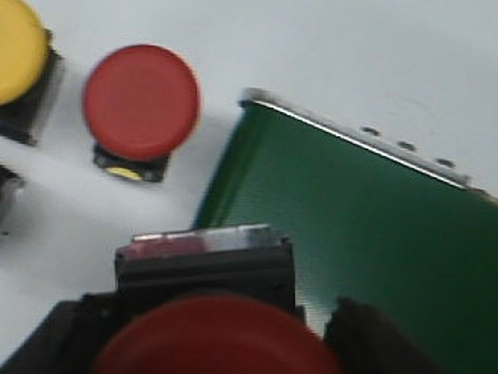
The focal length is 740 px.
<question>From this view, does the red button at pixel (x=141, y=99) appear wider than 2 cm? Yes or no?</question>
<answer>Yes</answer>
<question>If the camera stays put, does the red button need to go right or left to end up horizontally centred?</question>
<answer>right</answer>
